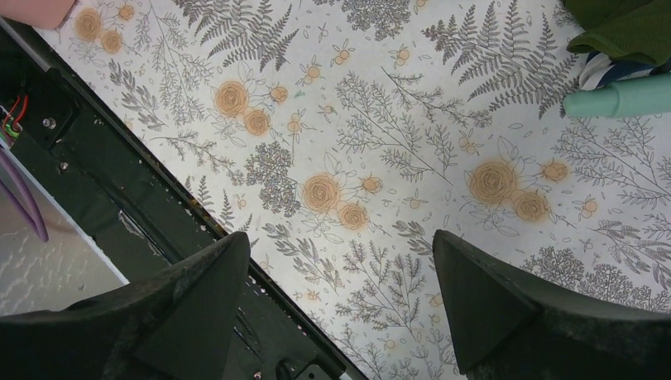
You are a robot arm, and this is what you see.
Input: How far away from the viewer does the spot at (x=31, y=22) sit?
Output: 43.0 cm.
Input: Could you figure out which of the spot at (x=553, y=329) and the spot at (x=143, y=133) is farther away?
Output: The spot at (x=143, y=133).
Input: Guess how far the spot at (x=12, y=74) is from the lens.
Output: 43.7 cm.
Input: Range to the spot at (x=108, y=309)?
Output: 6.9 cm.
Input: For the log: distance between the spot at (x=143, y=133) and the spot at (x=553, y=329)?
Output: 46.3 cm.
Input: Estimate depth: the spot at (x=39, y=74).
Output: 44.9 cm.
